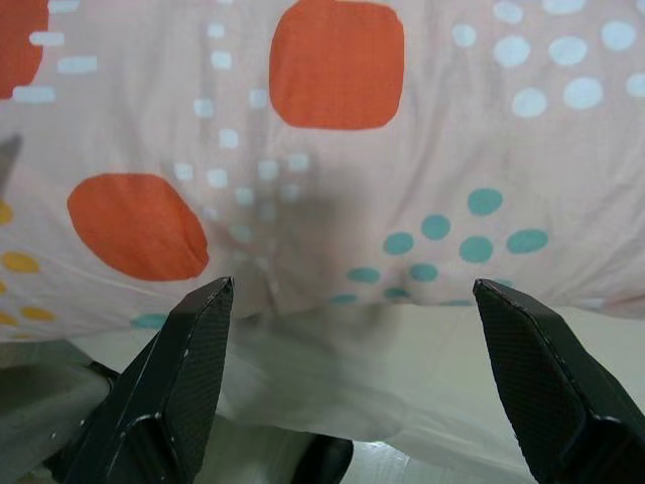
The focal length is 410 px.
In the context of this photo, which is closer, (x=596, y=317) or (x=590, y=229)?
(x=590, y=229)

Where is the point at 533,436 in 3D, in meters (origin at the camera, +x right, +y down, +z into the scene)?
(0.042, 0.040, 0.081)

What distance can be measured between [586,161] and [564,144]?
0.038 ft

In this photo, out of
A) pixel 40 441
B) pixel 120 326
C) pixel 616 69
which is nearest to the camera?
pixel 616 69

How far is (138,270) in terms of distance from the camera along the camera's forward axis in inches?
7.35

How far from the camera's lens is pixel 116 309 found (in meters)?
0.201

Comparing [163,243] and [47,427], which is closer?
[163,243]

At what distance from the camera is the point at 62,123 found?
0.564 ft

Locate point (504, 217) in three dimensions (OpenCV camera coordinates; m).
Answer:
(0.078, -0.008, 0.175)

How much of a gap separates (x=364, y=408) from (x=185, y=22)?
0.240 meters

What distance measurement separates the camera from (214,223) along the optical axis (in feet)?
0.581

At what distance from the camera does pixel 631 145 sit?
0.163m

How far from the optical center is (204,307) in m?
0.089

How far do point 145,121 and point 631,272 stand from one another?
226 millimetres

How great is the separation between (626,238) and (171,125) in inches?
7.87

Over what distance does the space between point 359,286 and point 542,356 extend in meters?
0.125

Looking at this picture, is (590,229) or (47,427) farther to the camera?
(47,427)

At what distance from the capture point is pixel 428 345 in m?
0.253

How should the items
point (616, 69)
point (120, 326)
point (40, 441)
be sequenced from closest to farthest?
point (616, 69) → point (120, 326) → point (40, 441)

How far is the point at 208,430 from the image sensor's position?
0.282ft

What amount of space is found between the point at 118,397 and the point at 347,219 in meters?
0.124

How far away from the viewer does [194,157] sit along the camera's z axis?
17.1 cm

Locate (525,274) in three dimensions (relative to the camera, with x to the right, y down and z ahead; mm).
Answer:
(95, 18, 191)
